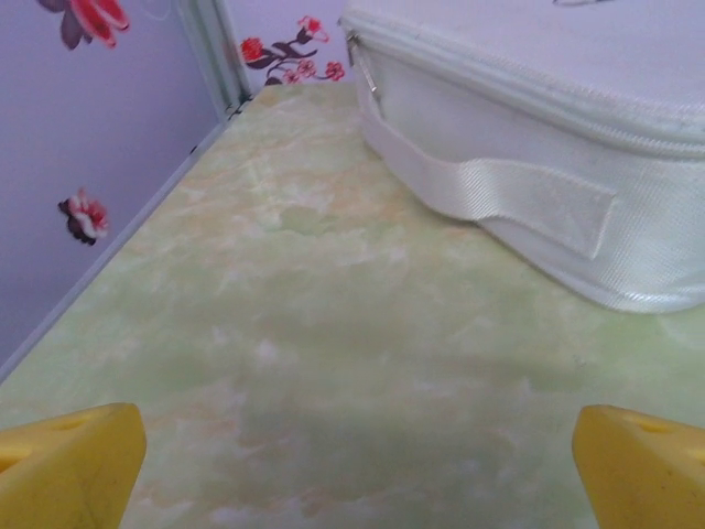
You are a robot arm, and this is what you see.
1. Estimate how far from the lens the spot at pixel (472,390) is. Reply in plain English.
From where the picture was taken, the spot at pixel (472,390) is about 17.6cm away.
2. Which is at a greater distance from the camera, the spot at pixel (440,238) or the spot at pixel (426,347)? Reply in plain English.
Of the two, the spot at pixel (440,238) and the spot at pixel (426,347), the farther is the spot at pixel (440,238).
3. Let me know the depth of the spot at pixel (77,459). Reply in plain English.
The distance between the lens and the spot at pixel (77,459) is 7.3cm.
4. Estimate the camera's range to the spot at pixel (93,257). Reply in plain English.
The spot at pixel (93,257) appears at a camera distance of 33.7cm.
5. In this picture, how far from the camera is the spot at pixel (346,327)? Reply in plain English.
In camera coordinates, the spot at pixel (346,327) has a depth of 20.8cm.
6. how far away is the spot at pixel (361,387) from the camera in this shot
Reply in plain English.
The spot at pixel (361,387) is at a depth of 18.4cm.
